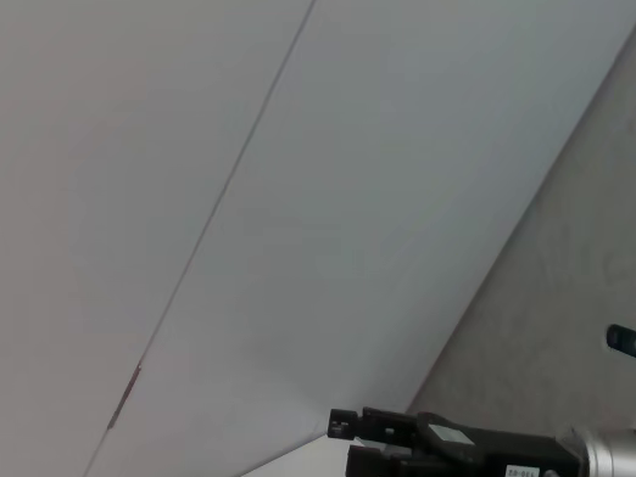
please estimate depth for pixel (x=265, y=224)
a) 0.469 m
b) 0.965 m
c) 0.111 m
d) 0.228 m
a
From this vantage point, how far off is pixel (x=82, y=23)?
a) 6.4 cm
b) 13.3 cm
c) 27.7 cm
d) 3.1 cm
c
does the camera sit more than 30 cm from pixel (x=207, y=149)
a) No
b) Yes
b
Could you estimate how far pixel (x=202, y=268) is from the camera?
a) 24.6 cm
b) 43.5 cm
b
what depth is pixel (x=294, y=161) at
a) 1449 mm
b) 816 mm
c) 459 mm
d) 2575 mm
c
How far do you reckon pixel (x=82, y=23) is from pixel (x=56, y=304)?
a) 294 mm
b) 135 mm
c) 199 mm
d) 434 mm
b
